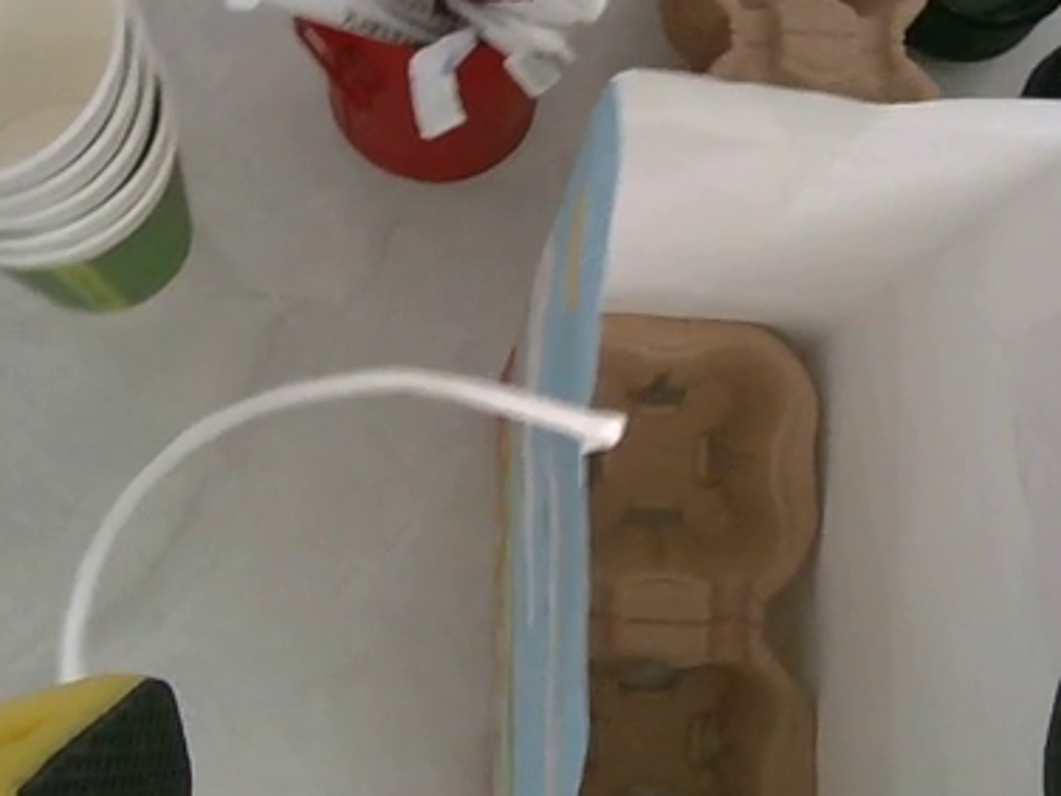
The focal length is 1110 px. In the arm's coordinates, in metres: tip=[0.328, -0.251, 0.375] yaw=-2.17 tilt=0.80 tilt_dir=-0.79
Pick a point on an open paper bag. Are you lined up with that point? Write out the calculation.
Open paper bag: pixel (850, 139)
Spot straight below the gripper: (444, 695)
Gap right in the image ≈ 0.069 m
Gap up in the image ≈ 0.111 m
Image right, in the arm's axes = (cos(yaw), sin(yaw)) = (cos(-2.17), sin(-2.17)) = (-0.564, -0.826)
Image up, in the arm's axes = (-sin(yaw), cos(yaw)) = (0.826, -0.564)
Move = gap right × image right + gap up × image up = 0.069 × (-0.564, -0.826) + 0.111 × (0.826, -0.564) = (0.053, -0.120) m
New position = tip + move = (0.328, -0.251) + (0.053, -0.120) = (0.381, -0.371) m
Length of the move = √(0.053² + (-0.120)²) = 0.131 m
Lined up (within 0.02 m)? 0.131 ≥ 0.02, so no
